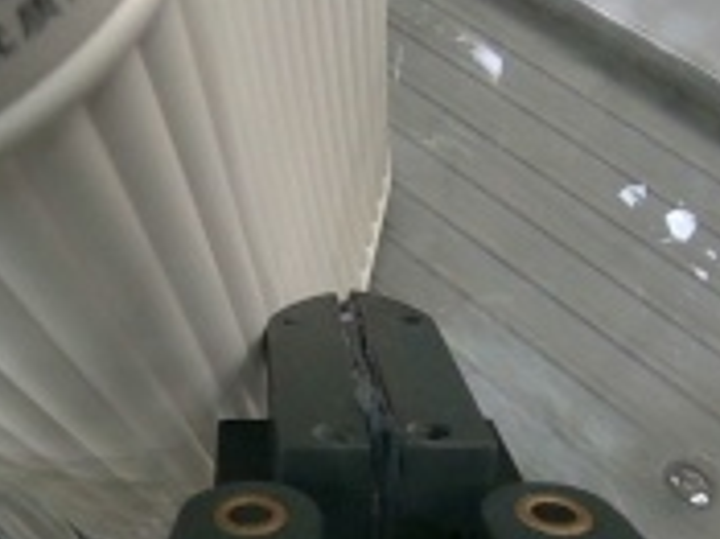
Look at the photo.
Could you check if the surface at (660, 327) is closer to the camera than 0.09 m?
No.
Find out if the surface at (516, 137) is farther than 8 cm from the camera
Yes.
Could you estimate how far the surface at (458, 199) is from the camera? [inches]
7.1 in.
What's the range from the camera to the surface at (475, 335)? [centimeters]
16.7 cm.
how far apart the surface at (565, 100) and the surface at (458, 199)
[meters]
0.032 m.
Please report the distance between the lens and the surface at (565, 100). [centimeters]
18.9 cm.
